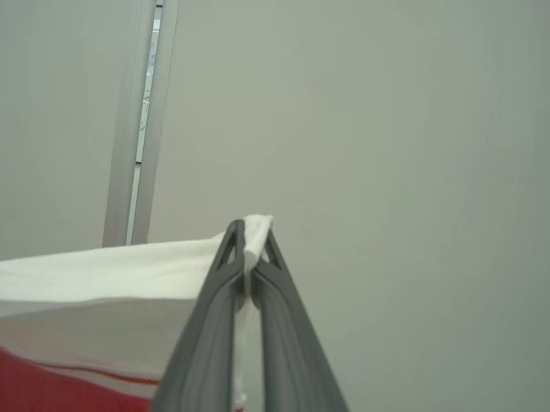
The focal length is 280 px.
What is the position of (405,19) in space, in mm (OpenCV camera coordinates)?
(237, -340, 532)

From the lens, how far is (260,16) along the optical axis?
1.677ft

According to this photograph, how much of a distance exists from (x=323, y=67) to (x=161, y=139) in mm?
325

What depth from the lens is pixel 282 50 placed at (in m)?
0.52

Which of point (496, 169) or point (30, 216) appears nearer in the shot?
point (30, 216)

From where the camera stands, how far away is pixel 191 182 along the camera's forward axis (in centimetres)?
51.6

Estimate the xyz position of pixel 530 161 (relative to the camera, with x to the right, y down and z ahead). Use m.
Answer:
(0.467, -0.083, 0.558)

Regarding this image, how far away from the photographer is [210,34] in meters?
0.51

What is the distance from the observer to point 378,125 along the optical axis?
535 mm

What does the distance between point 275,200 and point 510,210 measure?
430 mm

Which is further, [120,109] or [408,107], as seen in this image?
[408,107]

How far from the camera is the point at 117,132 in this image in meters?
0.49

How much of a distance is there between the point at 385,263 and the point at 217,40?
513 mm

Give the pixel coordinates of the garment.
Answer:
[74,286]

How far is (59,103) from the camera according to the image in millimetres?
473

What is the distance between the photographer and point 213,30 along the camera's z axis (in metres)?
0.51

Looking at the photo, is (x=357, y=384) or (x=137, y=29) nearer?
(x=137, y=29)

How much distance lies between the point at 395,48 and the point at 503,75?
0.21m
